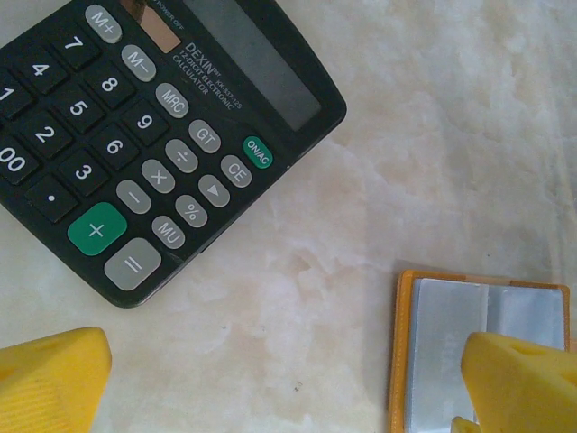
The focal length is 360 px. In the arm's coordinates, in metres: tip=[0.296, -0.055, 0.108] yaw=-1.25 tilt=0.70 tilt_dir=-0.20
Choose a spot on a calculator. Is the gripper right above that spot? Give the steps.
Calculator: at (153, 115)
Going straight down, the gripper lands at: (212, 309)
Error right in the image ≈ -0.034 m
Error up in the image ≈ 0.088 m
Image right, in the arm's axes = (cos(yaw), sin(yaw)) = (cos(-1.25), sin(-1.25)) = (0.315, -0.949)
Image up, in the arm's axes = (-sin(yaw), cos(yaw)) = (0.949, 0.315)
Move = error right × image right + error up × image up = -0.034 × (0.315, -0.949) + 0.088 × (0.949, 0.315) = (0.073, 0.060) m
Goal = tip + move = (0.296, -0.055) + (0.073, 0.060) = (0.369, 0.005) m
Length of the move = √(0.073² + 0.060²) = 0.094 m
Lined up (within 0.02 m)? 0.094 ≥ 0.02, so no
